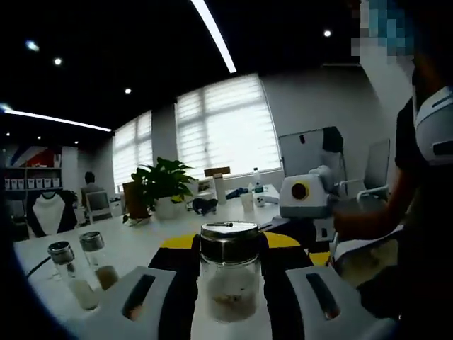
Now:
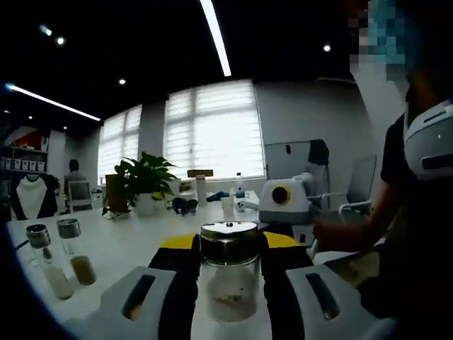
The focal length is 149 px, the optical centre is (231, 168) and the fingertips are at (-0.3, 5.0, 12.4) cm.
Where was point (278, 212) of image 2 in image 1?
[298, 207]
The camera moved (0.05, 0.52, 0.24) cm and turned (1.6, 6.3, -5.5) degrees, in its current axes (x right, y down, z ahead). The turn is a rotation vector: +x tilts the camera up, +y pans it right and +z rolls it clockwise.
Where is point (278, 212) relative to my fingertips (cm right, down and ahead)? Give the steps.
Match in image 1: (298, 207)
Lens distortion: small
With the camera's turn undone = (298, 207) rotated by (-1.6, -6.3, 5.5) degrees = (276, 215)
Disparity in y = 215 - 212 = 3 px, too small to triangulate
Depth ≈ 18.6 cm
Right of the camera ≈ 6.3 cm
Down from the camera ≈ 5.8 cm
Offset = (right, down, depth) - fingertips = (6.3, 5.8, 18.6) - (-0.3, 5.0, 12.4) = (6.6, 0.8, 6.2) cm
Would closing now pinch that exact spot? no
